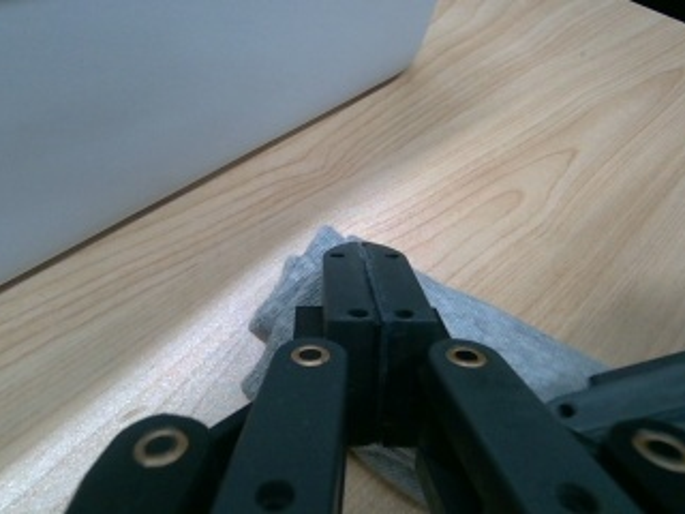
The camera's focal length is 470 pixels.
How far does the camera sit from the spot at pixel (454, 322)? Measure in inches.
4 inches
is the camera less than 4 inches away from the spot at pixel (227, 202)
nope
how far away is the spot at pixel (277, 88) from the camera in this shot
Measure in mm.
163 millimetres
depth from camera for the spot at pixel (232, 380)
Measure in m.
0.12 metres
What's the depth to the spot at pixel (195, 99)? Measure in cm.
14 centimetres
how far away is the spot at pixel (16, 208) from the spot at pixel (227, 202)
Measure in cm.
7 centimetres
